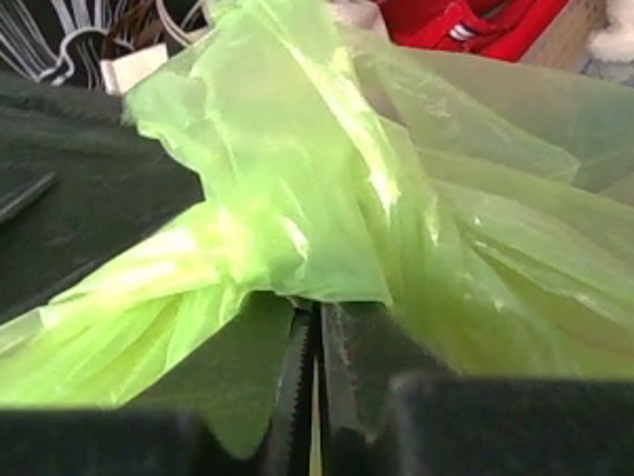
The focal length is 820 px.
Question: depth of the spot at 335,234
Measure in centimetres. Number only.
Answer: 11.6

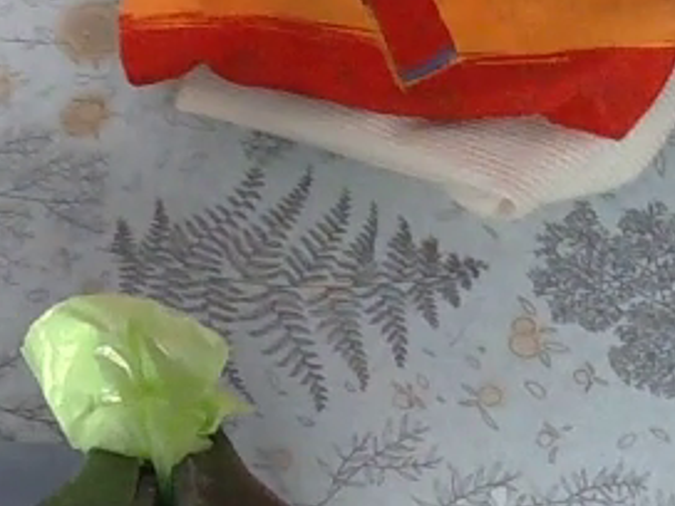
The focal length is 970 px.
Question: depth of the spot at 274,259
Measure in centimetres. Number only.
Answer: 41.3

